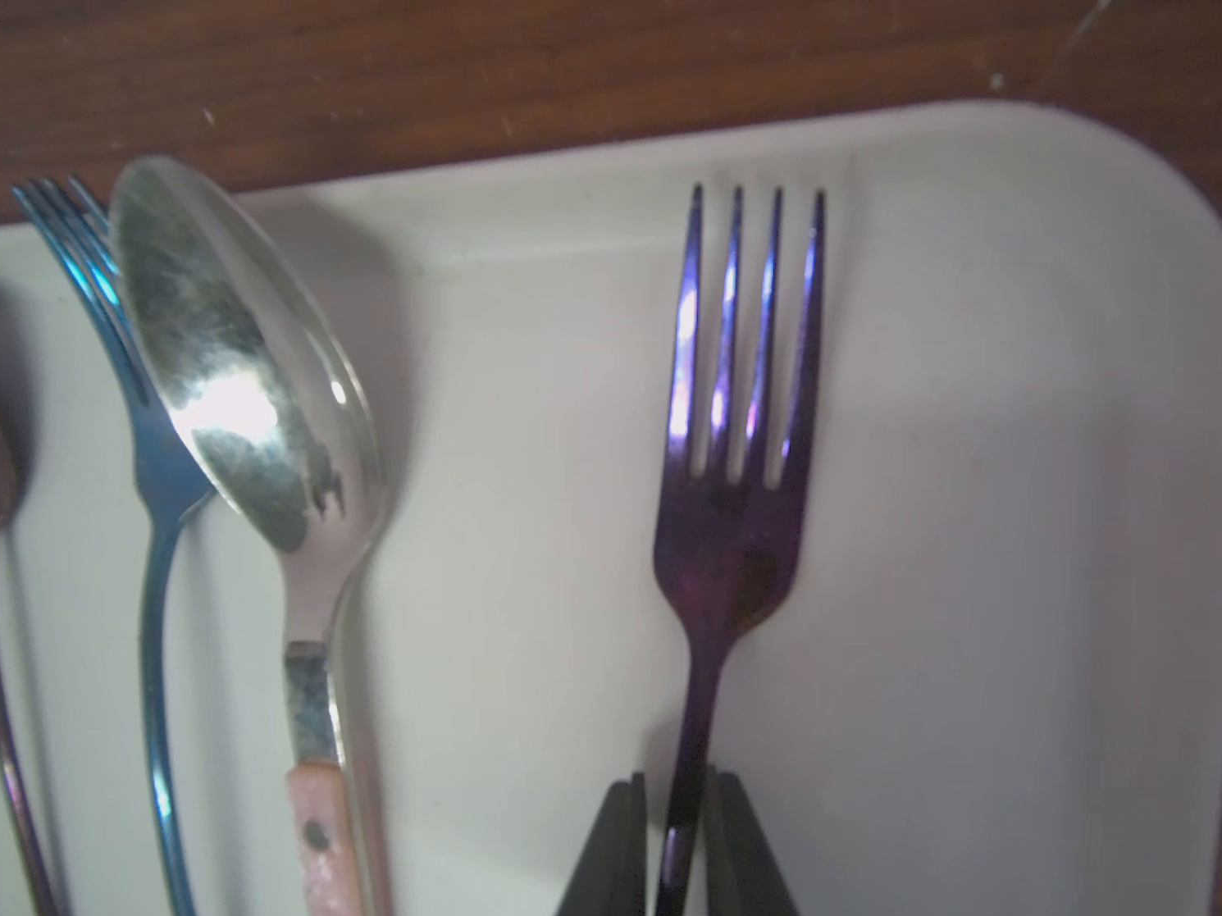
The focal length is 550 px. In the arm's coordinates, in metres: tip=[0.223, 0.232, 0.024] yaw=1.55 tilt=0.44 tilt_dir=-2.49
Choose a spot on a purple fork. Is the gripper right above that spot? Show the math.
Purple fork: pixel (731, 527)
Spot straight below the gripper: (663, 795)
Error right in the picture ~ 0.011 m
Error up in the picture ~ 0.046 m
Picture right, in the arm's axes = (cos(yaw), sin(yaw)) = (cos(1.55), sin(1.55)) = (0.021, 1.000)
Picture up, in the arm's axes = (-sin(yaw), cos(yaw)) = (-1.000, 0.021)
Move = error right * picture right + error up * picture up = 0.011 * (0.021, 1.000) + 0.046 * (-1.000, 0.021) = (-0.046, 0.012) m
Target = tip + move = (0.223, 0.232) + (-0.046, 0.012) = (0.177, 0.244) m
Distance to move = sqrt((-0.046)**2 + 0.012**2) = 0.048 m
Lined up (within 0.02 m)? 0.048 >= 0.02, so no
